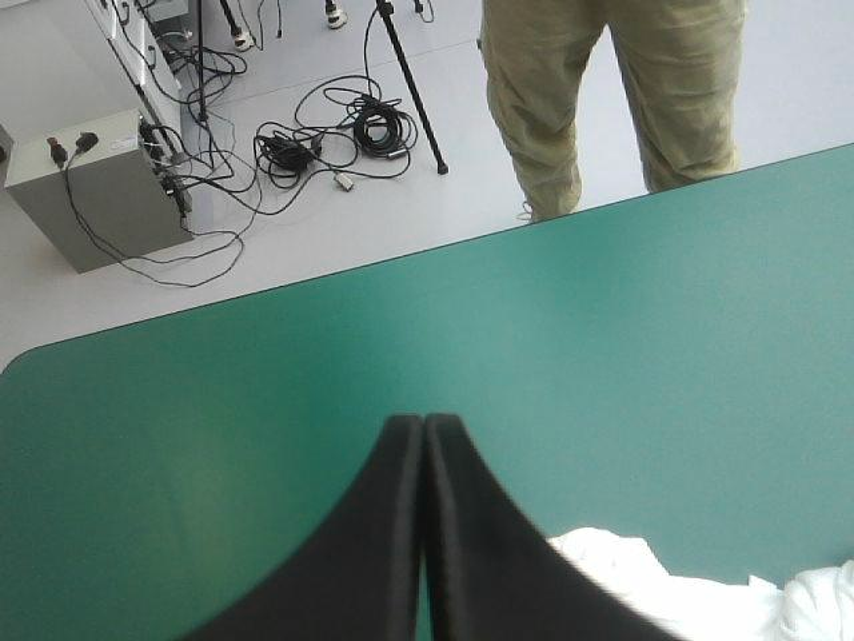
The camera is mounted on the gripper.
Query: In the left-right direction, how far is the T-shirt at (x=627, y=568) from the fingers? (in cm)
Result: 13.2 centimetres right
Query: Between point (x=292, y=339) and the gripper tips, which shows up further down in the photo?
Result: the gripper tips
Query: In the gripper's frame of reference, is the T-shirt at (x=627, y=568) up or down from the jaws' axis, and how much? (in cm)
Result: 24.5 centimetres down
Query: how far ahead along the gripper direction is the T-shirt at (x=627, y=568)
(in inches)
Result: 9.1 inches
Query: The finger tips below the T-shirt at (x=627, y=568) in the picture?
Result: no
